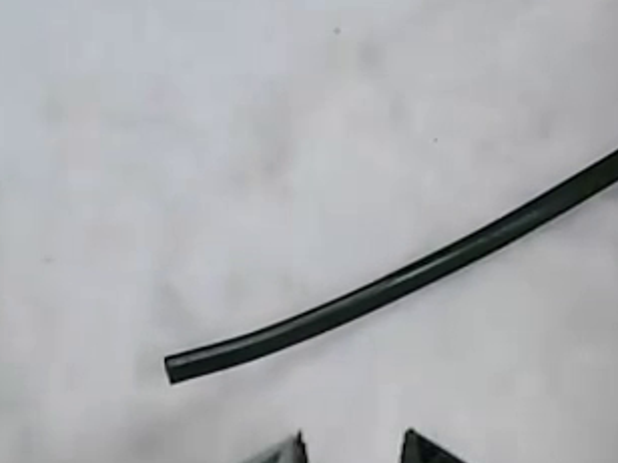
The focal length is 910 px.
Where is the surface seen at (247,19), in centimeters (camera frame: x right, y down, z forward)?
(-1.1, -3.9, 17.3)

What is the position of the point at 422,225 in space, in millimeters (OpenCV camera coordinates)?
(19, -1, 156)

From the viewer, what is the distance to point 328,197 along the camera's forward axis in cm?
15.9

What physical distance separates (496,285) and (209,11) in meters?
0.074

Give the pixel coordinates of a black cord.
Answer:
(518, 229)

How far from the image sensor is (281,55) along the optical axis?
0.556 feet

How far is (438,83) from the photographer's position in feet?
0.538

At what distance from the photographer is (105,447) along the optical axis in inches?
5.87

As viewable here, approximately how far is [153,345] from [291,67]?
0.056 meters

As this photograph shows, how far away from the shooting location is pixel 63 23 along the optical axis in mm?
177

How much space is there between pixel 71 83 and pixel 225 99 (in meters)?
0.029

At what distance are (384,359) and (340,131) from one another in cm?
4.2

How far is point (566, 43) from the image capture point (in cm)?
16.3

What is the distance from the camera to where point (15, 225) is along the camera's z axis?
164mm

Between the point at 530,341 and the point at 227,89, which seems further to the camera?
the point at 227,89

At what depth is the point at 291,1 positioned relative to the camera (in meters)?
0.173
